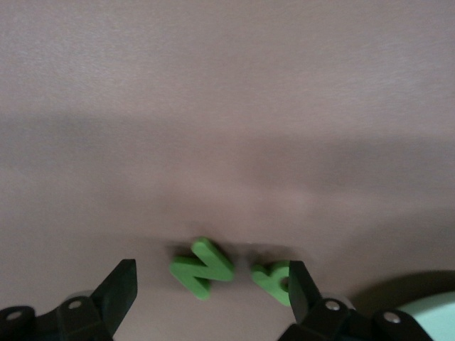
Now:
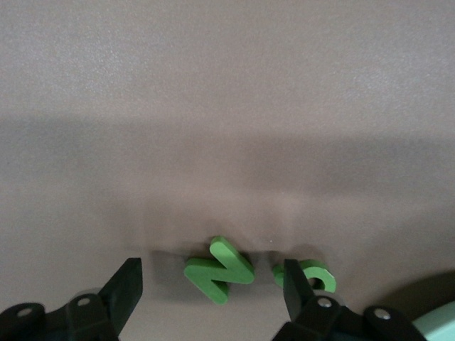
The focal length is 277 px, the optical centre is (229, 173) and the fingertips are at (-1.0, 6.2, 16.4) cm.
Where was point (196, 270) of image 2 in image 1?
[179, 268]
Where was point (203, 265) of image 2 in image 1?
[186, 263]
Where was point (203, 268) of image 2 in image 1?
[186, 266]
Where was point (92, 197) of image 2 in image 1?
[88, 191]
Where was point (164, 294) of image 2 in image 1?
[150, 288]
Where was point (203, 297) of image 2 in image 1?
[186, 291]
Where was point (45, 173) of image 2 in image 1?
[47, 166]
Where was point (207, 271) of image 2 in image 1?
[190, 269]
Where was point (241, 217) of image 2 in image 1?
[227, 217]
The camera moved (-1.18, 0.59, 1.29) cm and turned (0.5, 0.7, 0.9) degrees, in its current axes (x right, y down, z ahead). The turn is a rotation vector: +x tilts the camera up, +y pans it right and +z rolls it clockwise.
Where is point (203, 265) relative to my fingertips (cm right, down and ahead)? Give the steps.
Same point in image 1: (186, 263)
Lens distortion: small
With the camera's turn undone = (186, 263) rotated by (-0.5, -0.7, -0.9) degrees = (184, 267)
Disparity in x = 184 - 203 = -19 px
Pixels from centre = 184 - 229 = -45 px
Depth = (focal length · move right - pixels from centre · move ahead) / disparity = (277 · (-1.18) - (-45) · 1.29) / (-19) = (-326.86 - (-58.05)) / (-19) = -268.81 / (-19) = 14.1 cm
Right of the camera = (x - centre x) · depth / focal length = (203 - 229) · 14.1 / 277 = -1.3 cm
Down from the camera = (y - centre y) · depth / focal length = (265 - 173) · 14.1 / 277 = 4.7 cm
Offset = (right, down, depth) - fingertips = (-1.3, 4.7, 14.1) - (-1.0, 6.2, 16.4) = (-0.3, -1.5, -2.3) cm
Between the fingers? maybe
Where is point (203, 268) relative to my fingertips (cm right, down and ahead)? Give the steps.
Same point in image 1: (186, 266)
Lens distortion: small
With the camera's turn undone = (186, 266) rotated by (-0.5, -0.7, -0.9) degrees = (184, 270)
Disparity in x = 184 - 203 = -19 px
Pixels from centre = 184 - 229 = -45 px
Depth = (focal length · move right - pixels from centre · move ahead) / disparity = (277 · (-1.18) - (-45) · 1.29) / (-19) = (-326.86 - (-58.05)) / (-19) = -268.81 / (-19) = 14.1 cm
Right of the camera = (x - centre x) · depth / focal length = (203 - 229) · 14.1 / 277 = -1.3 cm
Down from the camera = (y - centre y) · depth / focal length = (268 - 173) · 14.1 / 277 = 4.8 cm
Offset = (right, down, depth) - fingertips = (-1.3, 4.8, 14.1) - (-1.0, 6.2, 16.4) = (-0.3, -1.4, -2.3) cm
Between the fingers? maybe
